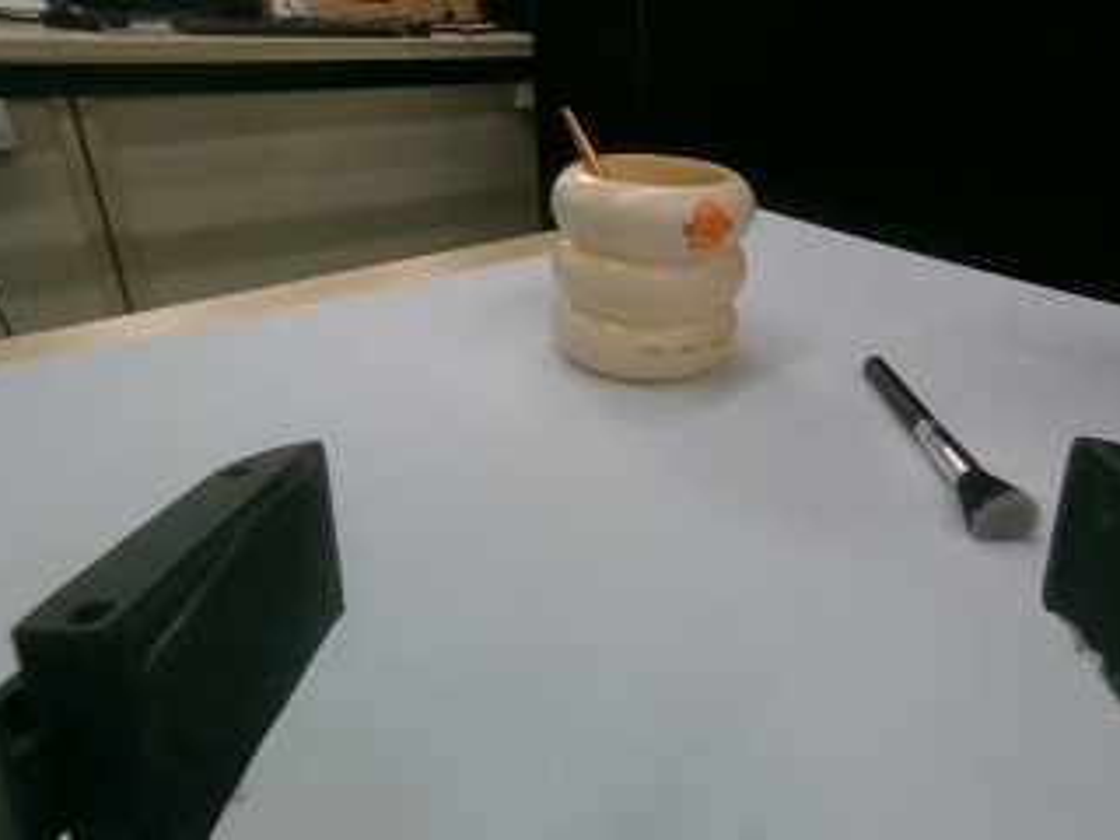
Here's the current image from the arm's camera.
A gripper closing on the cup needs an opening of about 0.094 m.
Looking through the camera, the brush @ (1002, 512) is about 0.286 m away.
